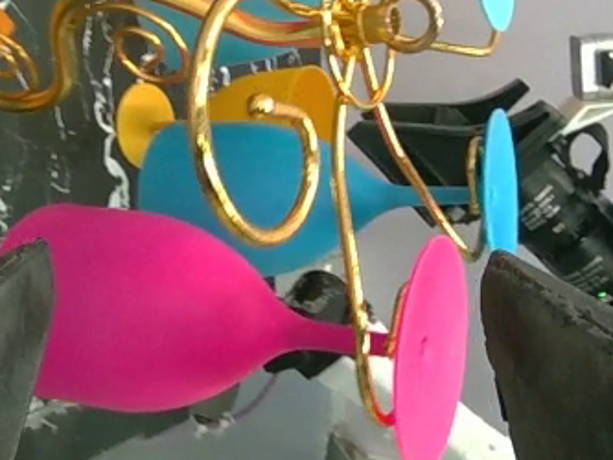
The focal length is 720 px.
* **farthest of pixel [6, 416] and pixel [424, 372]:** Pixel [424, 372].
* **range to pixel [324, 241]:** 33.9 centimeters.
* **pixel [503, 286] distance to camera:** 13.5 centimeters.
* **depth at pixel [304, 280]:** 65.3 centimeters.
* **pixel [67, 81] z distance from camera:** 30.6 centimeters.
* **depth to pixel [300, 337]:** 25.7 centimeters.
